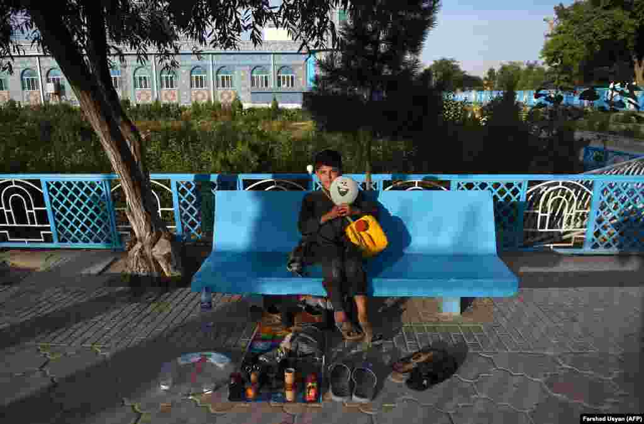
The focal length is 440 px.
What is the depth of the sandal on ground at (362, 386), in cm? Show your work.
Endpoints: (364, 366), (364, 402)
True span ≈ 23.3 cm
Span in pixels = 402 - 366 = 36 px
Depth = focal length * true span / span in pixels = 440 * 23.3 / 36 = 284.8 cm
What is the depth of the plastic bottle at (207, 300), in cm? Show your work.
Endpoints: (207, 288), (205, 310)
True span ≈ 18.4 cm
Span in pixels = sqrt((207 - 205)^2 + (310 - 288)^2) = 22 px
Depth = focal length * true span / span in pixels = 440 * 18.4 / 22 = 368.0 cm
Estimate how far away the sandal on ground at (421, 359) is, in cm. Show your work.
Endpoints: (392, 371), (443, 350)
True span ≈ 39.1 cm
Span in pixels = sqrt((443 - 392)^2 + (371 - 350)^2) = 55 px
Depth = focal length * true span / span in pixels = 440 * 39.1 / 55 = 312.8 cm
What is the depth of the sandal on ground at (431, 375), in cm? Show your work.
Endpoints: (405, 384), (455, 360)
True span ≈ 37.3 cm
Span in pixels = sqrt((455 - 405)^2 + (384 - 360)^2) = 55 px
Depth = focal length * true span / span in pixels = 440 * 37.3 / 55 = 298.4 cm
